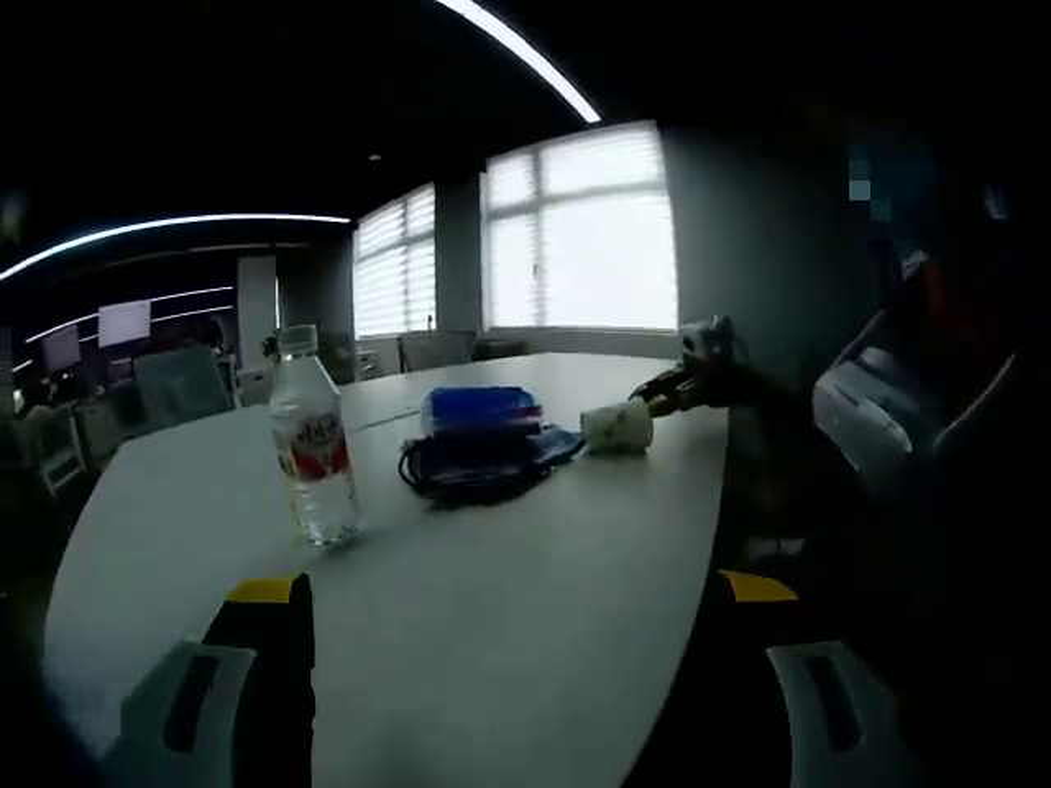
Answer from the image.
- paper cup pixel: (618, 426)
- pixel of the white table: (542, 624)
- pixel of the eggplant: Not in view
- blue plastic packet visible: True
